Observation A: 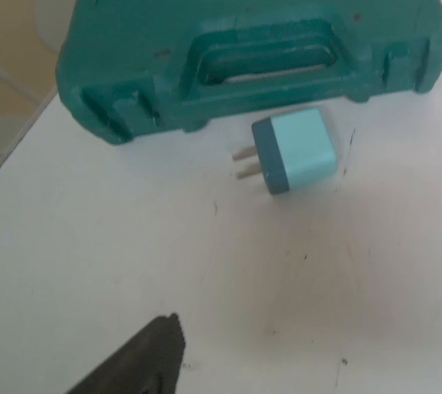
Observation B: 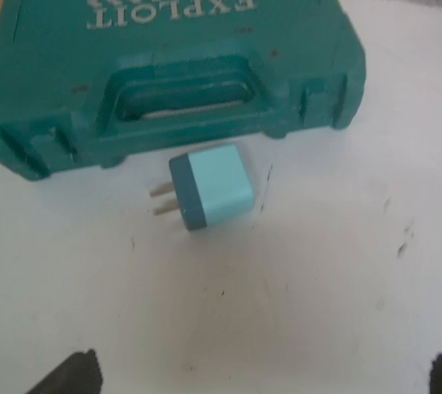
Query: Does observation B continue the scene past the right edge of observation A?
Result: Yes.
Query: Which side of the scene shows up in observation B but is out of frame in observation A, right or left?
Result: Right.
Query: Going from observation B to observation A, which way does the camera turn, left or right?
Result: Left.
